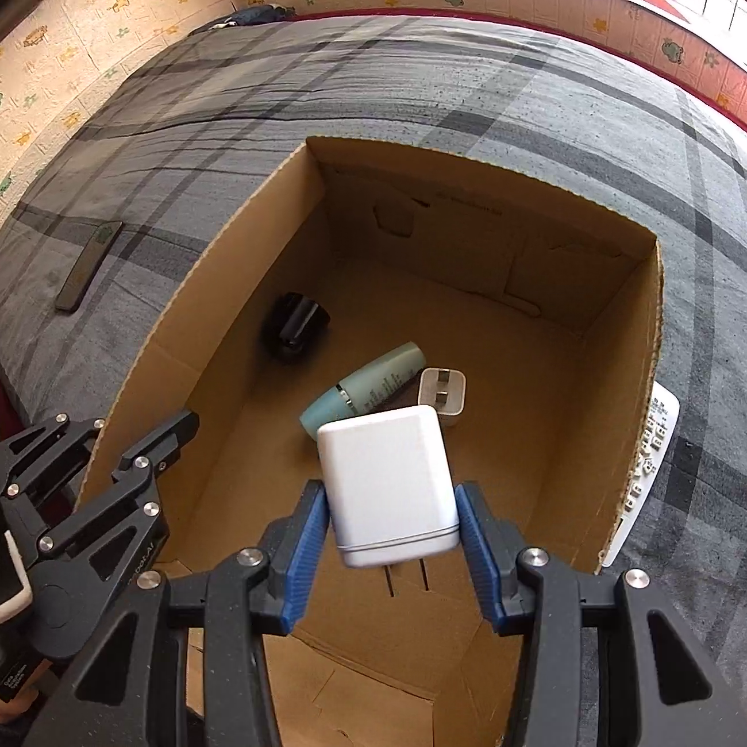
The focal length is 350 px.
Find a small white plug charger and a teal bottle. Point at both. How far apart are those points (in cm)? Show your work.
Small white plug charger: at (443, 394), depth ≈ 20.3 cm
Teal bottle: at (366, 385), depth ≈ 21.3 cm
Offset across the image ≈ 4.6 cm
Depth offset = 21.3 − 20.3 = 1.0 cm
Total distance = √(offset across the image² + depth offset²) = √(4.6² + 1.0²) = 4.7 cm
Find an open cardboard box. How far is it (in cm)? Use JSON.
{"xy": [182, 322], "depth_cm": 15.3}
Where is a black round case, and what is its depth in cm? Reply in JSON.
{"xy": [295, 325], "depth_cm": 22.3}
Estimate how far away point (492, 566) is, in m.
0.074
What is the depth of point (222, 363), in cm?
20.2
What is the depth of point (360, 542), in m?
0.100
